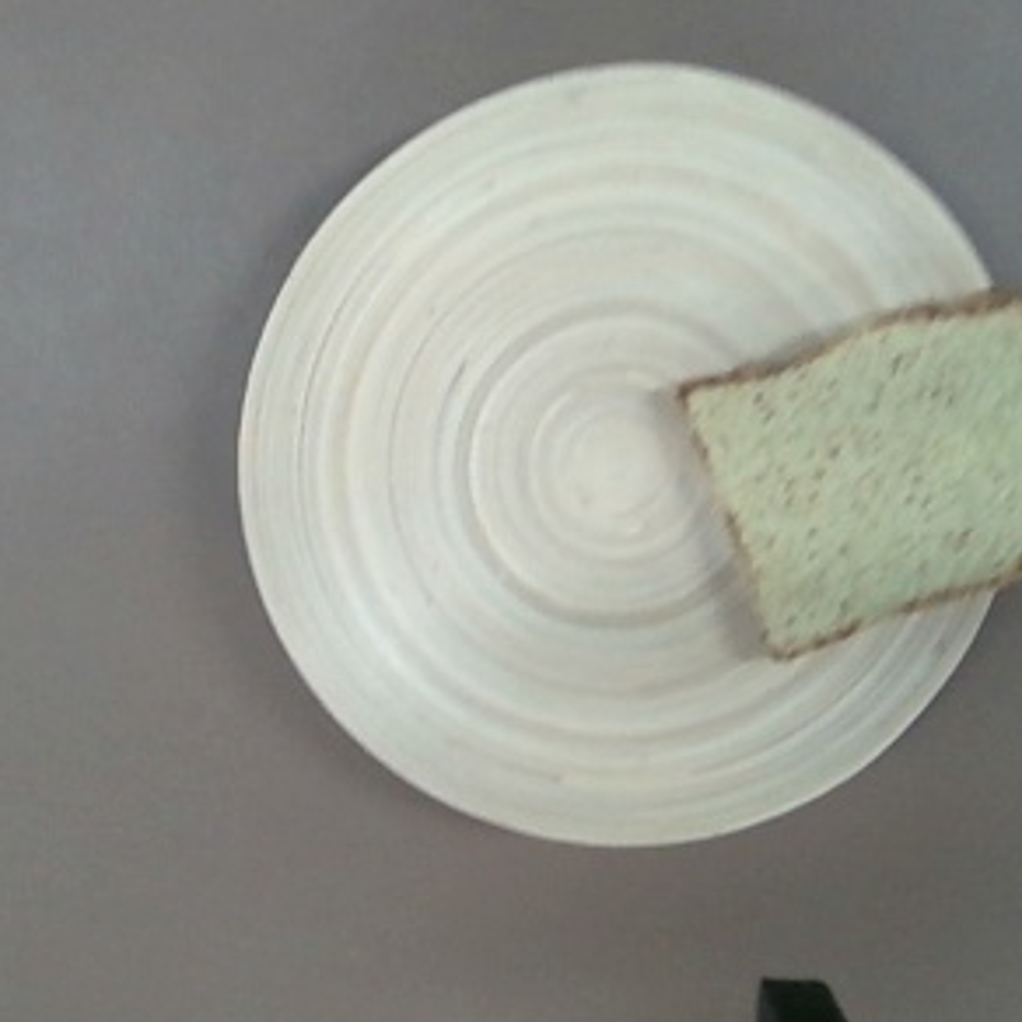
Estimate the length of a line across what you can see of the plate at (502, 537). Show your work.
True size ≈ 30.6 cm
Opposite edges: (607, 845), (615, 68)
Size in pixels = √((615 - 607)² + (845 - 68)²) = 777 px
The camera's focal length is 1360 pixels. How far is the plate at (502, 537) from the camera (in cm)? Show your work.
Depth = focal length × true size / size in pixels = 1360 × 30.6 / 777 = 53.6 cm
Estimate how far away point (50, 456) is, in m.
0.567
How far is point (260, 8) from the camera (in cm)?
53.6
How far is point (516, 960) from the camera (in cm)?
60.3
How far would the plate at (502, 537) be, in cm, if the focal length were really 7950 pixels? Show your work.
Depth = focal length × true size / size in pixels = 7950 × 30.6 / 777 = 313.1 cm
